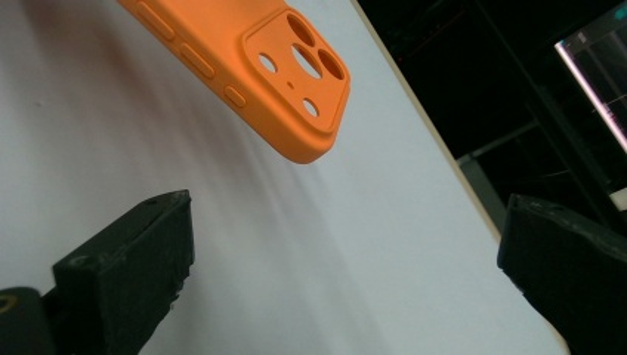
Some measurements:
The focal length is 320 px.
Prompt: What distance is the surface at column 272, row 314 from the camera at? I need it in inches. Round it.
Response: 6 inches

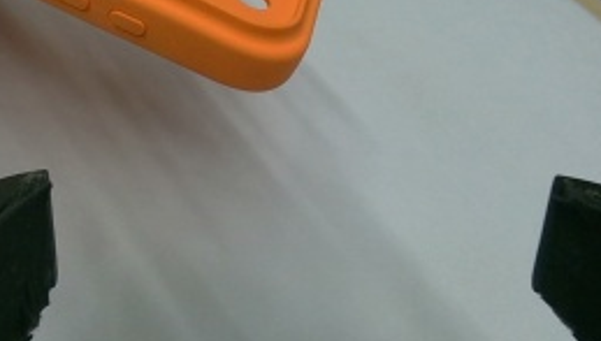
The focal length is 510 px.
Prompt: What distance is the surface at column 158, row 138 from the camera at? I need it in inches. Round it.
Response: 6 inches

